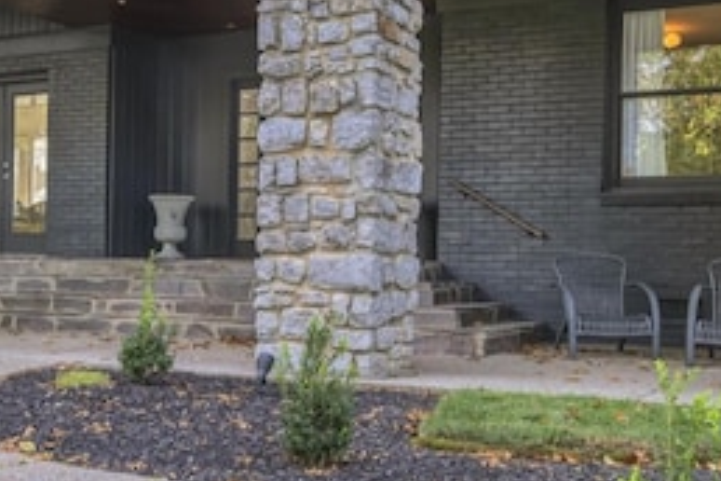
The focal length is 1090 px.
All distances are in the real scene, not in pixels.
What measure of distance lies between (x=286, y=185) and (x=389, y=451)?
7.73ft

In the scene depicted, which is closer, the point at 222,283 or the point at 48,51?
the point at 222,283

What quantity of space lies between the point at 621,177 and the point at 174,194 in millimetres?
4901

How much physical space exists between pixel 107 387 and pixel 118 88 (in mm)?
6083

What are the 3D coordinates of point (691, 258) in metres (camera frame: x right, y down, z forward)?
(2.58, 0.15, 9.26)

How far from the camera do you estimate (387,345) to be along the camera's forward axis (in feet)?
22.3

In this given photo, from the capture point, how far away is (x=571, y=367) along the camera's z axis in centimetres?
768

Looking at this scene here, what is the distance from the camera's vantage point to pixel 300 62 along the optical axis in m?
6.76

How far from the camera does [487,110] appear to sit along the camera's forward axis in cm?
998

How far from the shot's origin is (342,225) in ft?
21.8

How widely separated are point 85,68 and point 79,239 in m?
1.85

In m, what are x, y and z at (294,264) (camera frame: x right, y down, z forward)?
(-0.42, 0.15, 6.76)

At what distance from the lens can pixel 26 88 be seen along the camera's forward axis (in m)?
12.0

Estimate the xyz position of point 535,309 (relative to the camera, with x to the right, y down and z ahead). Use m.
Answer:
(1.47, 0.60, 9.81)

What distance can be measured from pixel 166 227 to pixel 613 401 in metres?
6.75

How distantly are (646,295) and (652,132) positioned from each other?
56.4 inches

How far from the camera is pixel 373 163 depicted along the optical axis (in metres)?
6.61

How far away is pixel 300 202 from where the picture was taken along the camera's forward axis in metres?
6.73

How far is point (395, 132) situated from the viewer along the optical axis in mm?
6901
